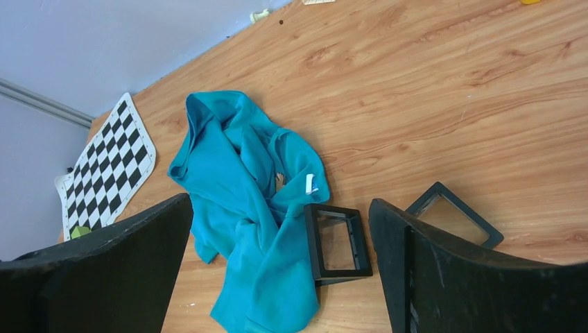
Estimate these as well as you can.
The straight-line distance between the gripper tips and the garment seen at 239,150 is 27.6 cm.
